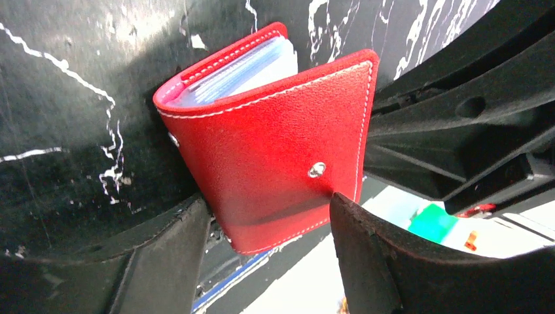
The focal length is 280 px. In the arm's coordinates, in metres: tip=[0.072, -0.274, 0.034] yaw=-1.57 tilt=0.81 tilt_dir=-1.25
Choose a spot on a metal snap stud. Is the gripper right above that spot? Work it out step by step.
Metal snap stud: at (317, 169)
Where the gripper would land: (267, 193)
Error right in the picture ≈ 0.009 m
Error up in the picture ≈ 0.024 m
Picture right, in the arm's axes = (cos(yaw), sin(yaw)) = (cos(-1.57), sin(-1.57)) = (0.001, -1.000)
Picture up, in the arm's axes = (-sin(yaw), cos(yaw)) = (1.000, 0.001)
Move = error right * picture right + error up * picture up = 0.009 * (0.001, -1.000) + 0.024 * (1.000, 0.001) = (0.024, -0.009) m
New position = tip + move = (0.072, -0.274) + (0.024, -0.009) = (0.096, -0.283) m
Length of the move = sqrt(0.024^2 + (-0.009)^2) = 0.026 m
Lined up (within 0.02 m)? 0.026 >= 0.02, so no
